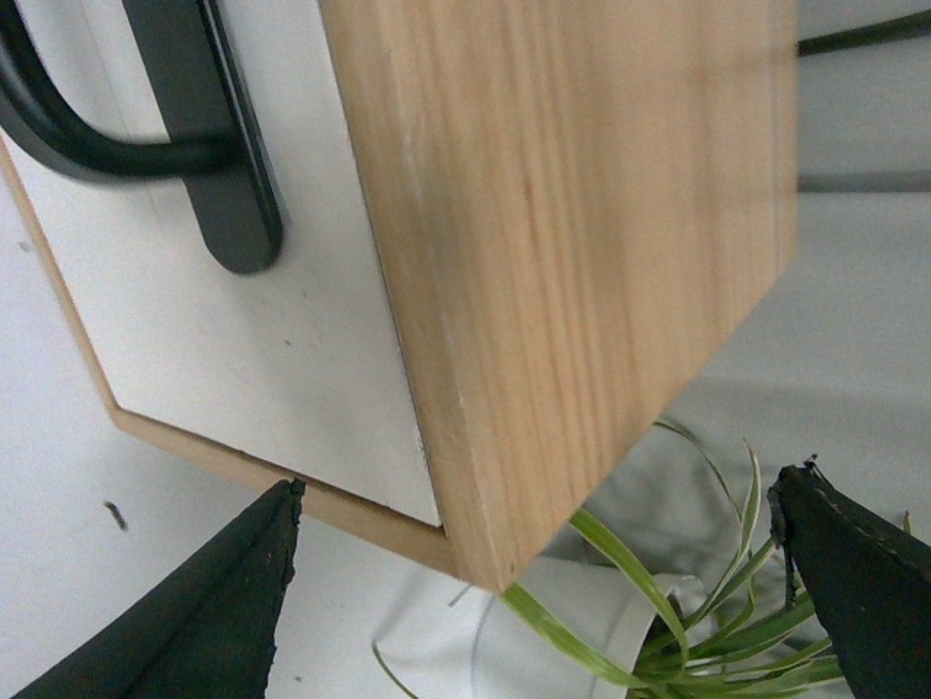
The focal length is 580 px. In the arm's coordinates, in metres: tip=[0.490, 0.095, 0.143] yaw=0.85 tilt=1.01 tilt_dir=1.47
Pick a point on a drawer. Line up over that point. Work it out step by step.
Drawer: pixel (538, 195)
Where the gripper would land: (453, 475)
Error right in the picture ≈ 0.008 m
Error up in the picture ≈ 0.053 m
Picture right, in the arm's axes = (cos(yaw), sin(yaw)) = (cos(0.85), sin(0.85)) = (0.660, 0.751)
Picture up, in the arm's axes = (-sin(yaw), cos(yaw)) = (-0.751, 0.660)
Move = error right · picture right + error up · picture up = 0.008 · (0.660, 0.751) + 0.053 · (-0.751, 0.660) = (-0.035, 0.041) m
Target = tip + move = (0.490, 0.095) + (-0.035, 0.041) = (0.455, 0.136) m
Length of the move = √((-0.035)² + 0.041²) = 0.054 m
Lined up to begin with (within 0.02 m)? 0.054 ≥ 0.02, so no
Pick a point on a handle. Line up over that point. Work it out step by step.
Handle: pixel (214, 146)
Where the gripper would land: (453, 475)
Error right in the picture ≈ -0.032 m
Error up in the picture ≈ 0.059 m
Picture right, in the arm's axes = (cos(yaw), sin(yaw)) = (cos(0.85), sin(0.85)) = (0.660, 0.751)
Picture up, in the arm's axes = (-sin(yaw), cos(yaw)) = (-0.751, 0.660)
Move = error right · picture right + error up · picture up = -0.032 · (0.660, 0.751) + 0.059 · (-0.751, 0.660) = (-0.065, 0.015) m
Target = tip + move = (0.490, 0.095) + (-0.065, 0.015) = (0.425, 0.110) m
Length of the move = √((-0.065)² + 0.015²) = 0.067 m
Lined up to begin with (within 0.02 m)? 0.067 ≥ 0.02, so no
